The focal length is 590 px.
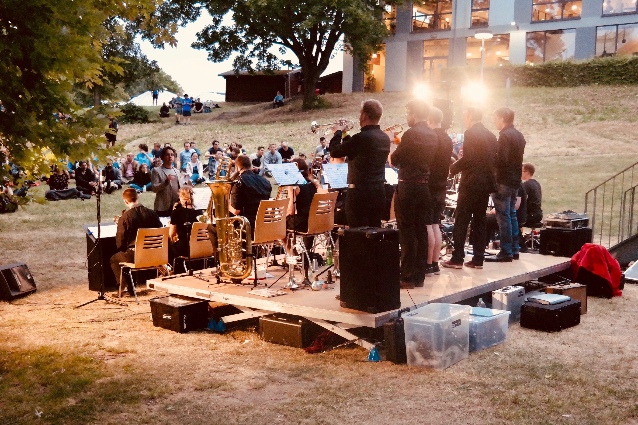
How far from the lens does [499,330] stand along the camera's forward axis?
5305 millimetres

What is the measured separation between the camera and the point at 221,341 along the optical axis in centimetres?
551

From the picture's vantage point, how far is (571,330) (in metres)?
5.68

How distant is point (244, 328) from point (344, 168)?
2320mm

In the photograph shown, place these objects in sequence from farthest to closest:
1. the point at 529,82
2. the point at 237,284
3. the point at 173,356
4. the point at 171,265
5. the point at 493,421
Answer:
the point at 529,82, the point at 171,265, the point at 237,284, the point at 173,356, the point at 493,421

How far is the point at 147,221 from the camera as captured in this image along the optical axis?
275 inches

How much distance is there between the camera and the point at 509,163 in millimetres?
6777

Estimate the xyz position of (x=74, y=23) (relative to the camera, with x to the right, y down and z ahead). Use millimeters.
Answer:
(-1482, -1146, 3609)

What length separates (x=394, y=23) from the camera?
1272 inches

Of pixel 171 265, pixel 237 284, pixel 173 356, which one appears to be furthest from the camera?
pixel 171 265

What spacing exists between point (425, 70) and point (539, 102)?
32.5 ft

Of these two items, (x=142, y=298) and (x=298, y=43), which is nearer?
(x=142, y=298)

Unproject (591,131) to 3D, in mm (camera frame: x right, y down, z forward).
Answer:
(9139, -2698, 19906)

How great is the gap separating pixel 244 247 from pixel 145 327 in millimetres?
1267

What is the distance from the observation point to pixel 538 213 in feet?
29.5

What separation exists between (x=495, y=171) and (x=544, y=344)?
2.23 m

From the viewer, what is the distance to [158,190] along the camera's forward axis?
9172mm

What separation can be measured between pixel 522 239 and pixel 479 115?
3.25m

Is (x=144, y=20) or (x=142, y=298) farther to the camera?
(x=142, y=298)

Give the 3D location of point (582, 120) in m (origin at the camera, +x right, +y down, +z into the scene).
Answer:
(9.25, -3.22, 20.89)

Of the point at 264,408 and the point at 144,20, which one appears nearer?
the point at 264,408

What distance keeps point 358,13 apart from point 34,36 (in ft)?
79.6

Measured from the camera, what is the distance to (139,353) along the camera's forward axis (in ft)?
16.8
